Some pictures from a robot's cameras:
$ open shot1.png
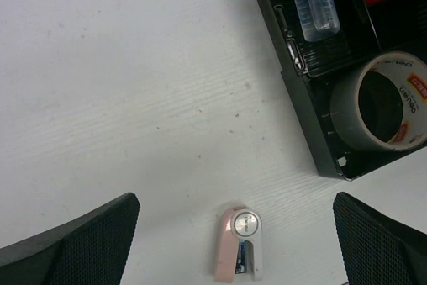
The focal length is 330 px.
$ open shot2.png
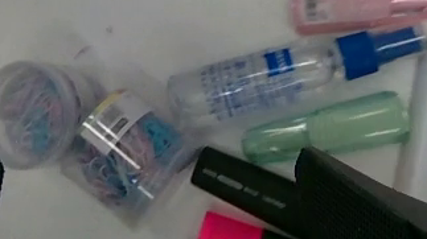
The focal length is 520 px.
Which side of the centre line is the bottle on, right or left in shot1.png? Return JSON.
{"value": "right"}
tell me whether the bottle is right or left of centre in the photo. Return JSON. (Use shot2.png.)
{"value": "right"}
